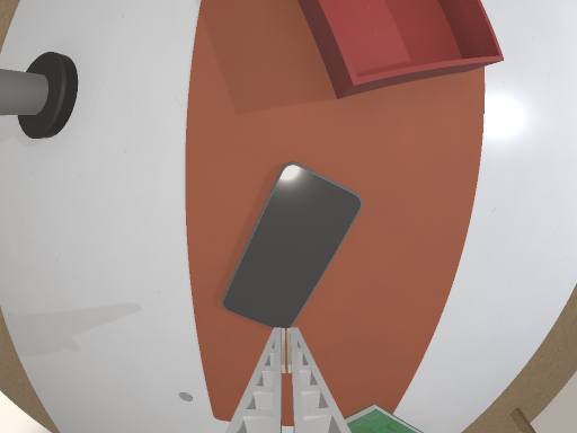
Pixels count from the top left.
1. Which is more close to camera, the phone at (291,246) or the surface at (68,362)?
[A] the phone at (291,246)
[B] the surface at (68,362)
[A] the phone at (291,246)
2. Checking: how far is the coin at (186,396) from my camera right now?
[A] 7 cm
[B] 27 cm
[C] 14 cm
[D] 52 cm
[B] 27 cm
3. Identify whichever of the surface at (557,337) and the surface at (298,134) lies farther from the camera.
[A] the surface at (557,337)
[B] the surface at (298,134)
[A] the surface at (557,337)
